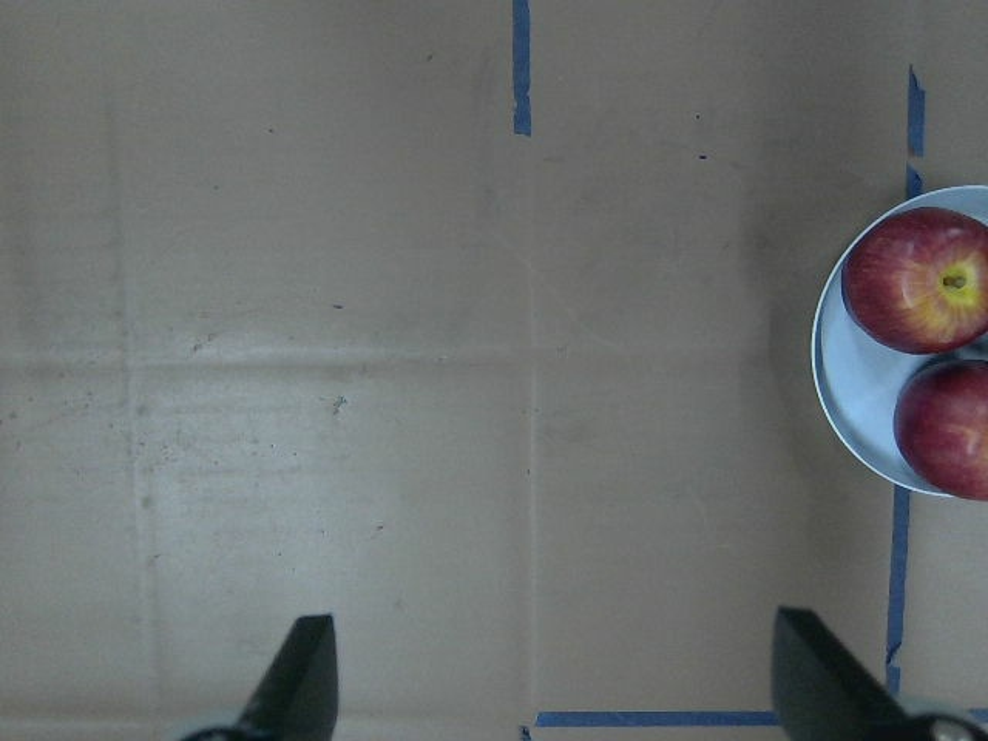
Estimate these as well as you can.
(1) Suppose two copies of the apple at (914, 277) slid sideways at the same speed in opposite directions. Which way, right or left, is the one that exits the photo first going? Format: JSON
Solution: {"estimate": "right"}
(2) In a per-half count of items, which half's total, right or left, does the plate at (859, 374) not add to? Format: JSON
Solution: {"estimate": "left"}
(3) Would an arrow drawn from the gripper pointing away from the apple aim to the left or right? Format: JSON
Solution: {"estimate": "left"}
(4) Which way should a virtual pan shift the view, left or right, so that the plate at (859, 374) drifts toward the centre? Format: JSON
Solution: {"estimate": "right"}
